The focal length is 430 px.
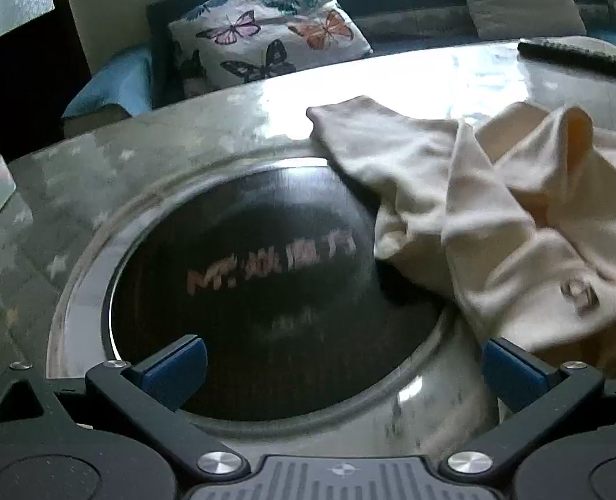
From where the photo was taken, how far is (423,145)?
12.89 inches

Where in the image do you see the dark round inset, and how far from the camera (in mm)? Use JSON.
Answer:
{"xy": [250, 281], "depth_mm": 271}

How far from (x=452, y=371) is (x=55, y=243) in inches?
13.37

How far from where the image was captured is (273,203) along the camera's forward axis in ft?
1.08

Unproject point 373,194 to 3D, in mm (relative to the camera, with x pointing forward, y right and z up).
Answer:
(312, 48, 41)

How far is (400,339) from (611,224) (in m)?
0.15

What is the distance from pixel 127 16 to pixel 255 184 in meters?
1.76

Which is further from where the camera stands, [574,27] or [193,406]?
[574,27]

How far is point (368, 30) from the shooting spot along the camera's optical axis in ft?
5.42

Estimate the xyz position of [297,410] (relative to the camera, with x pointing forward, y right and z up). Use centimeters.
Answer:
(19.9, -0.6, -7.8)

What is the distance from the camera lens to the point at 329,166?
13.96 inches

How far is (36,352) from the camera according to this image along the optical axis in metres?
0.25

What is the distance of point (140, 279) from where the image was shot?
11.47 inches

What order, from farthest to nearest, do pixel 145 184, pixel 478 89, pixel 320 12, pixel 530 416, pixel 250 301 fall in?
1. pixel 320 12
2. pixel 478 89
3. pixel 145 184
4. pixel 250 301
5. pixel 530 416

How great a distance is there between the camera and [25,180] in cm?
46.3

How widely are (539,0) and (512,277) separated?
1999 millimetres

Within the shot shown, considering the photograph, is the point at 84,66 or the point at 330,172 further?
the point at 84,66

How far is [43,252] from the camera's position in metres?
0.33
